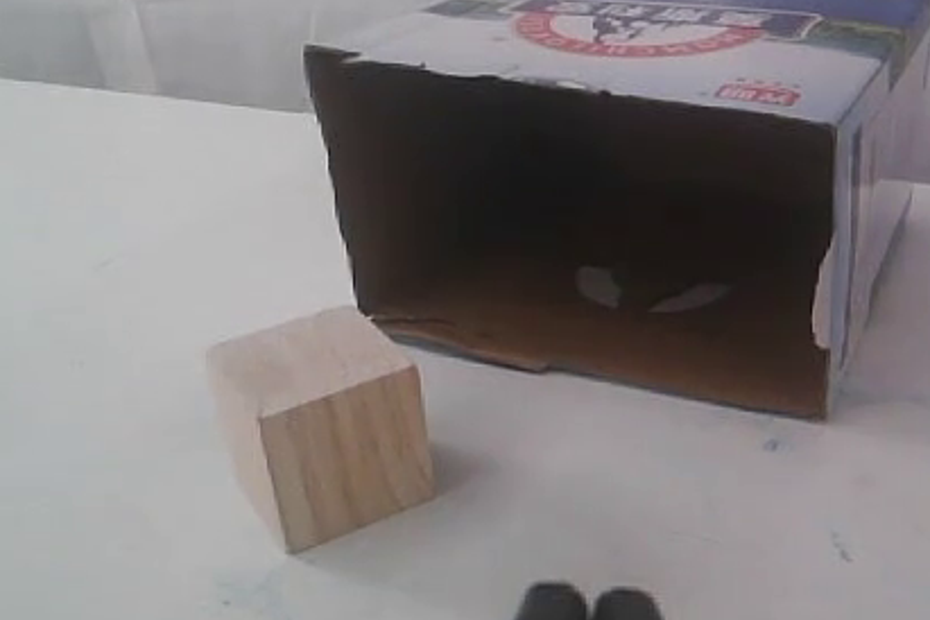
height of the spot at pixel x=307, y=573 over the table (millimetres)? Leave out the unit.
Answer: 0
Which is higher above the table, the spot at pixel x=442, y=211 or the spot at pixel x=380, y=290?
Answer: spot at pixel x=442, y=211
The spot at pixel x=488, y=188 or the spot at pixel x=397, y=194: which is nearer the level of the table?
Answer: spot at pixel x=488, y=188
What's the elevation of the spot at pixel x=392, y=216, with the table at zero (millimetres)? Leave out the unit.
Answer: 52
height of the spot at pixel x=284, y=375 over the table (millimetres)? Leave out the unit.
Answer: 62
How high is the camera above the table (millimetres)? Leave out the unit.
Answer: 268
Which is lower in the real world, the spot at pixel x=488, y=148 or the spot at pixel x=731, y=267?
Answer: spot at pixel x=731, y=267
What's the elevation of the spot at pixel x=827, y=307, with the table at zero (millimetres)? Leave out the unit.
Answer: 58
